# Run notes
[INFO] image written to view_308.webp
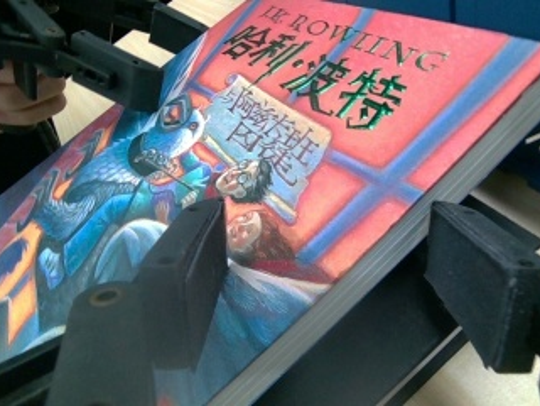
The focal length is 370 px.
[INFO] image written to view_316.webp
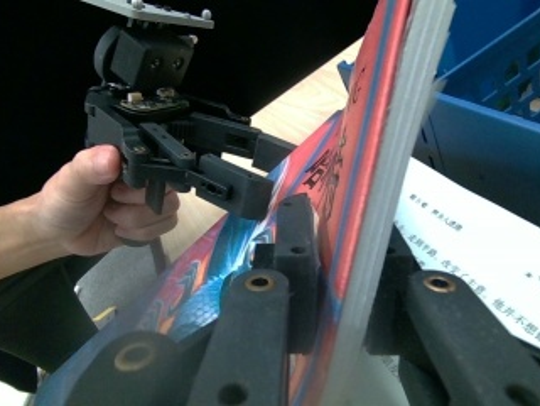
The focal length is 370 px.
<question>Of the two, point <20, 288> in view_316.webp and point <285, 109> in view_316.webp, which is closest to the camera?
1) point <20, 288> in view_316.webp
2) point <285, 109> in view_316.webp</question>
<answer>1)</answer>
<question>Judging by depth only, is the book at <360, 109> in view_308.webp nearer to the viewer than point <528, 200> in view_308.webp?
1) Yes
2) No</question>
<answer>1)</answer>
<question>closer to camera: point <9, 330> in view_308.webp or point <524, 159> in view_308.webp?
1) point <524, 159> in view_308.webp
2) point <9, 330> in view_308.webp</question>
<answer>2)</answer>
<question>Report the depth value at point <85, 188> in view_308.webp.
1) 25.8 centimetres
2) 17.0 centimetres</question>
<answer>2)</answer>
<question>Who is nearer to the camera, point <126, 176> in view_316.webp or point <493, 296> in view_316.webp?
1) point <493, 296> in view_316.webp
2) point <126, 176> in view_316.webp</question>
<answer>1)</answer>
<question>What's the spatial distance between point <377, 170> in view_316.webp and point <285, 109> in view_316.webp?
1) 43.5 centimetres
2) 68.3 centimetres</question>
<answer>1)</answer>
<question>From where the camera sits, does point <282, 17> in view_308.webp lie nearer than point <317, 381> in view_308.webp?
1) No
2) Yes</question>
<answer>1)</answer>
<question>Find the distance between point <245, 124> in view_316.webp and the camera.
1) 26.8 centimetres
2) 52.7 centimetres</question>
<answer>1)</answer>
